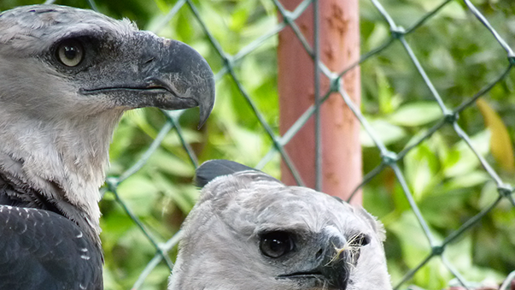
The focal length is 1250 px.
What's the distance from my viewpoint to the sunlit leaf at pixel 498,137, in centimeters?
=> 115.4cm
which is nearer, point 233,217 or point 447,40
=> point 233,217
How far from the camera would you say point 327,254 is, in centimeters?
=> 76.5cm
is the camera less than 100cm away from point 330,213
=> yes
